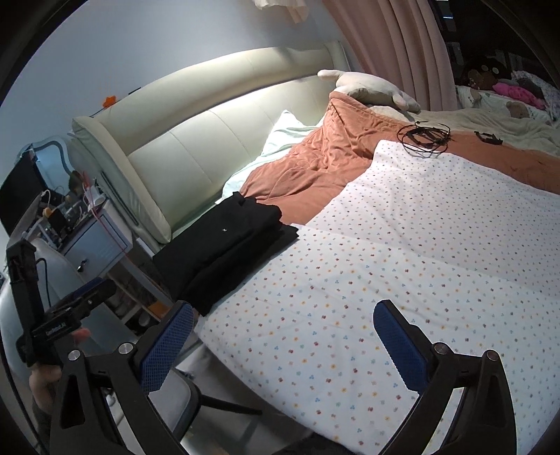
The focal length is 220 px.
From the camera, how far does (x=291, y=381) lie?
289 mm

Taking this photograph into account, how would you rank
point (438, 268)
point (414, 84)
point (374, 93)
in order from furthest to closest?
point (414, 84) > point (374, 93) > point (438, 268)

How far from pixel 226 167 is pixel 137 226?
0.49 metres

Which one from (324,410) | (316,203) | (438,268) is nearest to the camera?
(324,410)

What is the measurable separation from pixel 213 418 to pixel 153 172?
1051 mm

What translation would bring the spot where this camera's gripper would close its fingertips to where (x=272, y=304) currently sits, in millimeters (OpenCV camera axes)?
(-21, 88, 275)

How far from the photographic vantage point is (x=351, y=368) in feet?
0.89

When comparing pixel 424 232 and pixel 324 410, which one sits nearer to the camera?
pixel 324 410

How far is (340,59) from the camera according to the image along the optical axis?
1.25 m

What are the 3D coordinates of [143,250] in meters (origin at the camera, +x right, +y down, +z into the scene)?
(-0.612, 0.046, 0.815)

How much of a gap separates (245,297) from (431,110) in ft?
5.61

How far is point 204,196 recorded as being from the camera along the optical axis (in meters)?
0.95

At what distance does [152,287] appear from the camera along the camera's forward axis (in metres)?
0.76

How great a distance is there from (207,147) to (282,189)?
0.43 meters

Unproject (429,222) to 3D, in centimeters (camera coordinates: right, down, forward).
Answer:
(34.9, -4.1, 42.3)

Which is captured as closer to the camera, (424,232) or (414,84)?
(424,232)

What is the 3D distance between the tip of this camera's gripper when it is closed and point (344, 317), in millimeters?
242

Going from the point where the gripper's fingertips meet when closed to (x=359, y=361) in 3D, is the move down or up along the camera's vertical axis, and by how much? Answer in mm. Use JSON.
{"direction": "down", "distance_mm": 145}

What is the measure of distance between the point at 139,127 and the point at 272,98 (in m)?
0.73

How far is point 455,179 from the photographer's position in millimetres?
505

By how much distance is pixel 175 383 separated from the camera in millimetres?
376

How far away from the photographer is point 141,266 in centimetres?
83.1

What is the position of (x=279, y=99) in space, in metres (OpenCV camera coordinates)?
(-0.014, -0.807, 1.056)

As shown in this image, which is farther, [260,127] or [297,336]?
[260,127]

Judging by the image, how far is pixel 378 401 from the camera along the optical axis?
216mm

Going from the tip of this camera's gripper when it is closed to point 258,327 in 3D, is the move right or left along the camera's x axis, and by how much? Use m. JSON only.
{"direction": "left", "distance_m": 0.045}

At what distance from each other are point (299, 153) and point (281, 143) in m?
0.17
